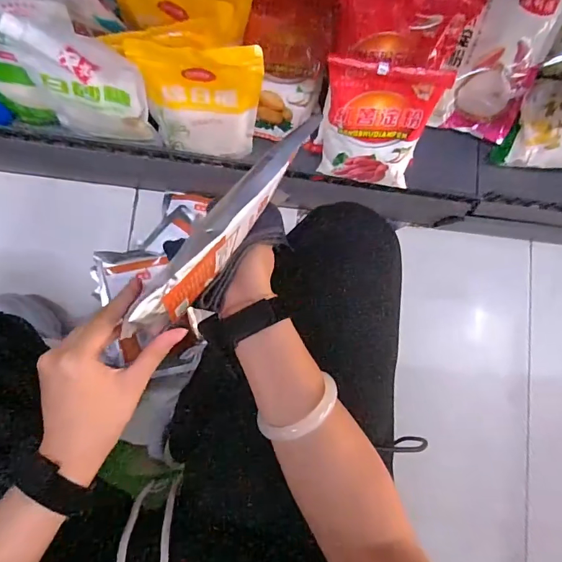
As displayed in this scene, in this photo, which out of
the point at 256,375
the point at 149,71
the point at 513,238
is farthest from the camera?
the point at 513,238

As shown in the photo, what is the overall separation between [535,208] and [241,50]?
0.531 m

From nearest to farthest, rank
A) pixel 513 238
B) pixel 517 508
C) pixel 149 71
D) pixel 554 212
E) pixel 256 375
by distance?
pixel 256 375 < pixel 149 71 < pixel 554 212 < pixel 517 508 < pixel 513 238

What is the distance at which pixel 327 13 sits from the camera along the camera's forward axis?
0.537 m

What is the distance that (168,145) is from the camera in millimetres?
616

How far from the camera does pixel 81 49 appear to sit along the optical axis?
450mm

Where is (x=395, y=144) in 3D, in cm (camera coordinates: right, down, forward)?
(14.7, -17.6, 54.3)

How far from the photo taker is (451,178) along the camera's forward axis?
0.700 meters

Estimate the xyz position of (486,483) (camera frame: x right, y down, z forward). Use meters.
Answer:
(0.402, 0.398, 0.831)

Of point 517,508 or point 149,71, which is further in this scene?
point 517,508

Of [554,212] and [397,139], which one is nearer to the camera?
[397,139]

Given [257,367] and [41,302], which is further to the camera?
[41,302]

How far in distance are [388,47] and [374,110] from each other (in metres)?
0.070

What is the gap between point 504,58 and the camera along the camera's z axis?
2.016 feet

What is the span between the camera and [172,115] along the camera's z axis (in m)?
0.526

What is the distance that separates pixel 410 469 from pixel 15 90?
38.45 inches

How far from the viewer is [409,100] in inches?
19.75

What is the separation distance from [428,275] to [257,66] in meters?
0.637

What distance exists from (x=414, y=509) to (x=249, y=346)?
740 millimetres

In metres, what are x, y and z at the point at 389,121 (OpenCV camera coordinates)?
(0.135, -0.199, 0.526)

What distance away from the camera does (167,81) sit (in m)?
0.473

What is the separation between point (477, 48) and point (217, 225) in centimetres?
54.1

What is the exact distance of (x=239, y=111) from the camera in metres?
0.512
